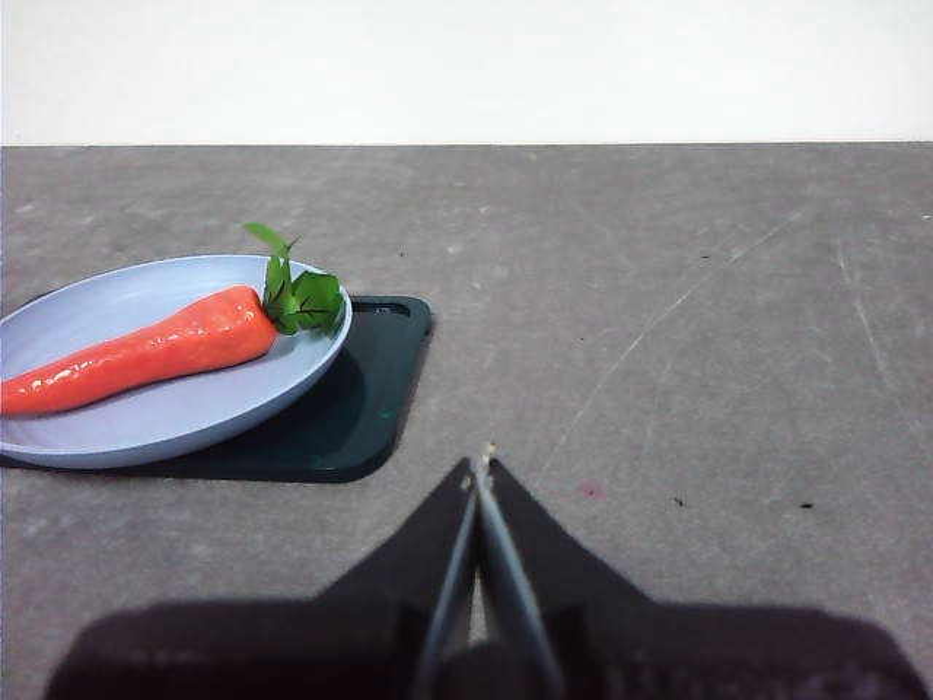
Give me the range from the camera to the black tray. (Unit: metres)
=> 0.326m.
